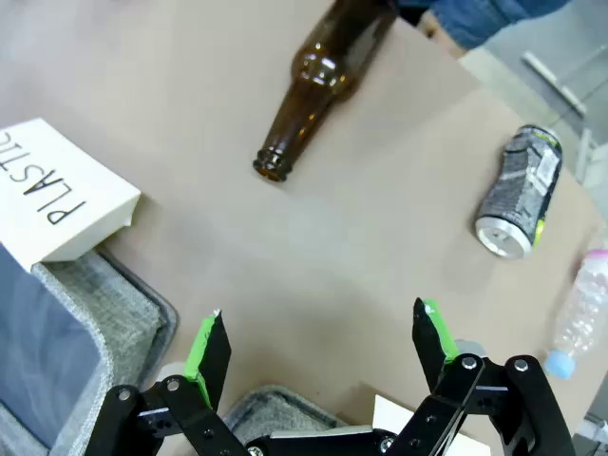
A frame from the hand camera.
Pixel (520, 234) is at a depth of 22.8 centimetres.
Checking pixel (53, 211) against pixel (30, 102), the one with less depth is pixel (53, 211).
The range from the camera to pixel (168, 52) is 25.8 centimetres.
